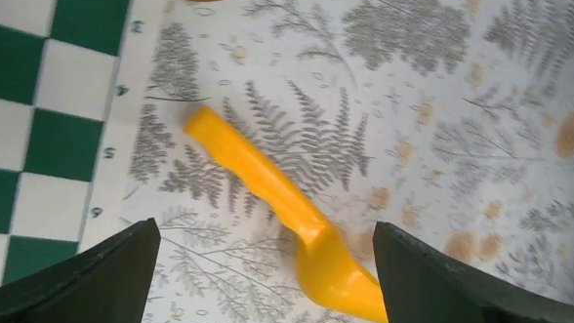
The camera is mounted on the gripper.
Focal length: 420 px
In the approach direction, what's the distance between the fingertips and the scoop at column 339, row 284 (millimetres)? Still 41mm.
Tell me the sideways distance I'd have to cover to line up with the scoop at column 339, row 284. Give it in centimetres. Probably 4.7cm right.
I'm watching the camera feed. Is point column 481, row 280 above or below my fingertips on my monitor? In the image, point column 481, row 280 is below the fingertips.
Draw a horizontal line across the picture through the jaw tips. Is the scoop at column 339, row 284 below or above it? In the picture, the scoop at column 339, row 284 is below the jaw tips.
